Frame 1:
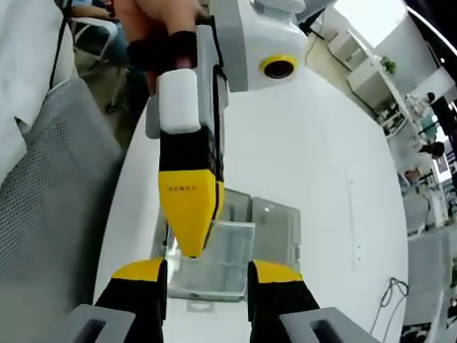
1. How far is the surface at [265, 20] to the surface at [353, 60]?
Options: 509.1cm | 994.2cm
509.1cm
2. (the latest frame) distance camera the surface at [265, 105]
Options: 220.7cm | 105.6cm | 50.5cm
50.5cm
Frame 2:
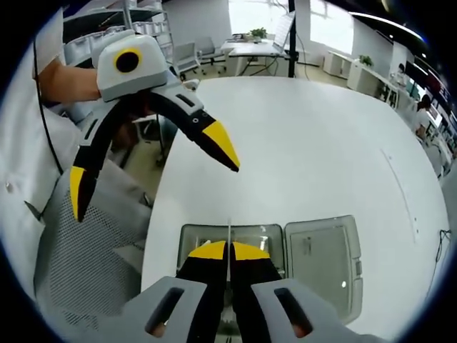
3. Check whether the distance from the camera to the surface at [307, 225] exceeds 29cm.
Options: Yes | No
No
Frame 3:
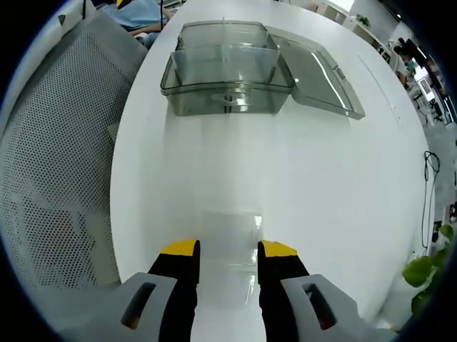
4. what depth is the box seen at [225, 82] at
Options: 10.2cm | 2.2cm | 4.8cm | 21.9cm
10.2cm
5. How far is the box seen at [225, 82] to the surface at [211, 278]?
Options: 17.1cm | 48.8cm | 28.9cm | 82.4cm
17.1cm
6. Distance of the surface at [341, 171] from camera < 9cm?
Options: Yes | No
No
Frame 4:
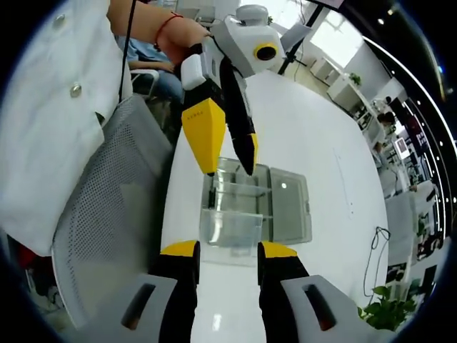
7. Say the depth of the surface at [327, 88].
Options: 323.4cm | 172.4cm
323.4cm
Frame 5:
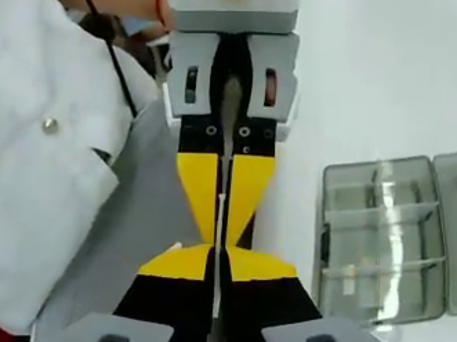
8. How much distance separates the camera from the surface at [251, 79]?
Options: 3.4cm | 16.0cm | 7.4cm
16.0cm
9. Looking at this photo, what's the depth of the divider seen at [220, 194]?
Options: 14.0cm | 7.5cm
14.0cm
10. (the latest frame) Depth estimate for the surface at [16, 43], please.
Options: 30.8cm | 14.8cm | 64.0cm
14.8cm
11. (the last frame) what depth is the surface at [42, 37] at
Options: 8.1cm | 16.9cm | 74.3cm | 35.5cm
16.9cm
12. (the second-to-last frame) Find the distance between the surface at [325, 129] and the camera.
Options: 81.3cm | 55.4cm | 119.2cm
55.4cm
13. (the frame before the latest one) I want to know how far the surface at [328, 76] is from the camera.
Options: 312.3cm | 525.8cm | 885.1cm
312.3cm
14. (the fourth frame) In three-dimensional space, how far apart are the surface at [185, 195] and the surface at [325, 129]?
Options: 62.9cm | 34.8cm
62.9cm
